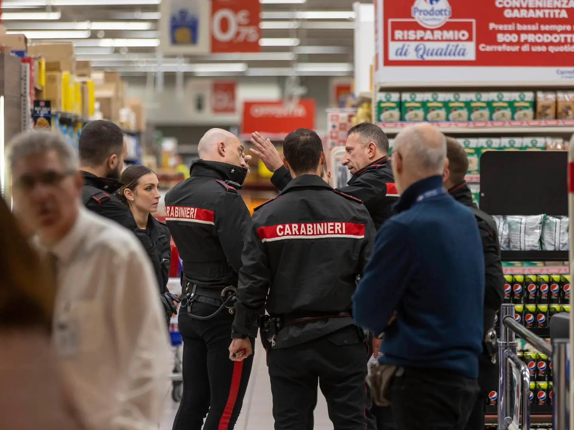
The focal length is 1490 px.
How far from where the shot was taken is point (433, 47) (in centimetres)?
1166

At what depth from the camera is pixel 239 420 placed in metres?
10.7

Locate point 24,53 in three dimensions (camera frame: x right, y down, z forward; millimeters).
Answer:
(-2176, -1343, 12352)

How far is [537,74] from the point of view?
11742 millimetres

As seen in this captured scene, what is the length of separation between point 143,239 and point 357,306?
7.67ft

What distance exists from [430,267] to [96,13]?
30163mm

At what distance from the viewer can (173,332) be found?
1265 cm

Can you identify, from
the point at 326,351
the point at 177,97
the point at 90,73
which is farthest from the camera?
the point at 177,97

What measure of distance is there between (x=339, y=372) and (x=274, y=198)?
89 centimetres

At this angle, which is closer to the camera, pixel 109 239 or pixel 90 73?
pixel 109 239

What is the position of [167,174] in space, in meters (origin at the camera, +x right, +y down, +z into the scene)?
(-2.56, -0.88, 31.77)

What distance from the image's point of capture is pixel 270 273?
6.53 m

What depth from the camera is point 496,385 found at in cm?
643

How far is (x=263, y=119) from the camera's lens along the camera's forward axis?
1531 inches

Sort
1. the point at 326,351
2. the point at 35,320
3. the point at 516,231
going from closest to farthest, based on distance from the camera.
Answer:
the point at 35,320, the point at 326,351, the point at 516,231

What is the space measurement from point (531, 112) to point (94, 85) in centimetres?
824

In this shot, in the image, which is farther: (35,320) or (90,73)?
(90,73)

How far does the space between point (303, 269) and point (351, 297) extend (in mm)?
237

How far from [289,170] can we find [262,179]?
23054 millimetres

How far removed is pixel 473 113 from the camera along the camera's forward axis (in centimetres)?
1160

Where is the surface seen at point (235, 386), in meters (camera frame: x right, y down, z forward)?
(-0.25, 0.83, 7.20)

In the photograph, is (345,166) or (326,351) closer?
(326,351)

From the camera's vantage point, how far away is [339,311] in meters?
6.41
